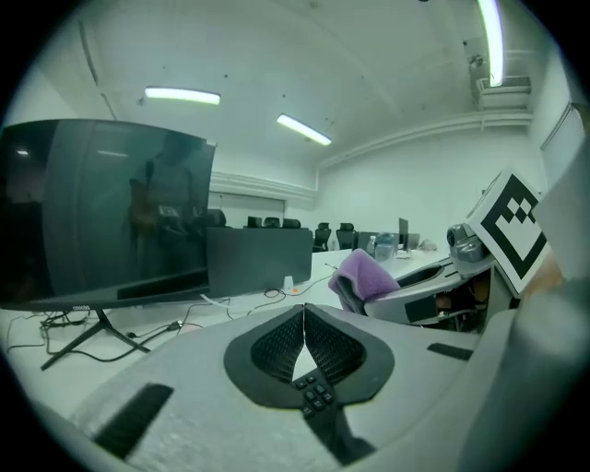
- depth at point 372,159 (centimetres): 272.9
